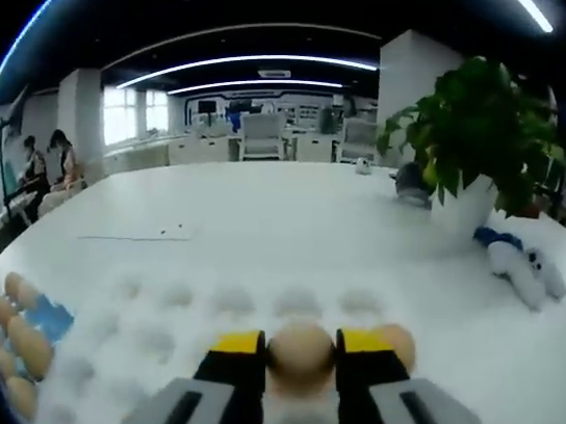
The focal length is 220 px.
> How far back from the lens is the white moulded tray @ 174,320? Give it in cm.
Approximately 16.9 centimeters.
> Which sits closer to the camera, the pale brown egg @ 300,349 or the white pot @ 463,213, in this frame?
The pale brown egg.
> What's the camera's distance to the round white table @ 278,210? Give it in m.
Approximately 0.404 meters.
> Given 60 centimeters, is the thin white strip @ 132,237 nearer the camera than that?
Yes.
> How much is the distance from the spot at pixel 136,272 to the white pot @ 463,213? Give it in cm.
Approximately 51.8 centimeters.
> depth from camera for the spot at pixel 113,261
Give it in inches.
Approximately 9.7 inches.
